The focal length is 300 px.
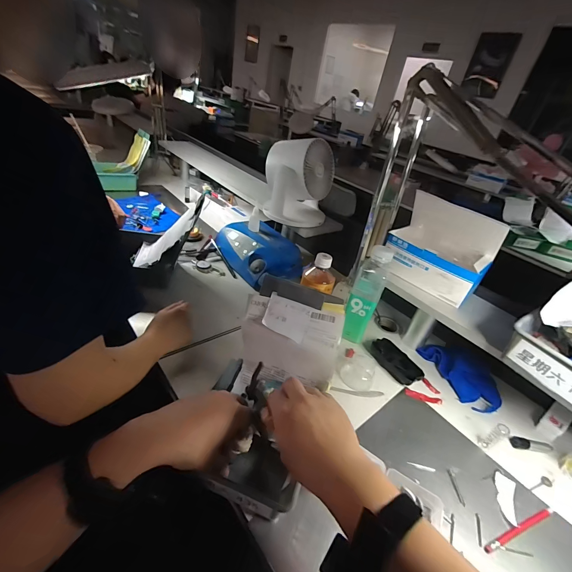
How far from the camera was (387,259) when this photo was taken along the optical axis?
57.5cm

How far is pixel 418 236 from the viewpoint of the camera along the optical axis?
649mm

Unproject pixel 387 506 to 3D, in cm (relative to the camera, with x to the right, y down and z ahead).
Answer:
(8.1, 17.7, 24.1)

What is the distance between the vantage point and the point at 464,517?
406mm

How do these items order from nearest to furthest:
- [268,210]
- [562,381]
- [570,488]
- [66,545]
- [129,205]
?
[66,545] → [562,381] → [570,488] → [268,210] → [129,205]

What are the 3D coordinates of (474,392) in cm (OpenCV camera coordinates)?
(37.0, 20.9, 58.9)

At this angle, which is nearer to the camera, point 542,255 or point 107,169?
point 107,169

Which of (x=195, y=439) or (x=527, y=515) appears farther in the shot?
(x=527, y=515)

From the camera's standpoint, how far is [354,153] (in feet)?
8.020

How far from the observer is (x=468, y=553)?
0.372 m

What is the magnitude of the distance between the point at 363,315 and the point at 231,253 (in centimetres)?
40.1

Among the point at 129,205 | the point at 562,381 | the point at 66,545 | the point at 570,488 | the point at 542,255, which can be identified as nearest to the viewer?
the point at 66,545

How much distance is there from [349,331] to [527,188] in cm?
171.5

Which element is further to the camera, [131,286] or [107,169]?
[107,169]

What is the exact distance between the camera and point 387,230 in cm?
65.0

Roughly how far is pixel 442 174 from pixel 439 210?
1712 mm

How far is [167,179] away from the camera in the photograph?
1.401 m

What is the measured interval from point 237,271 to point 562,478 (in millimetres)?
743

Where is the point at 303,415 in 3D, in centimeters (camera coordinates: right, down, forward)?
(1.8, 13.2, 30.6)

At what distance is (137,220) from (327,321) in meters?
0.807

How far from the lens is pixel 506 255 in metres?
1.471

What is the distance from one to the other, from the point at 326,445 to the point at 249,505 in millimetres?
153

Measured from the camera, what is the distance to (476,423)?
0.544 m
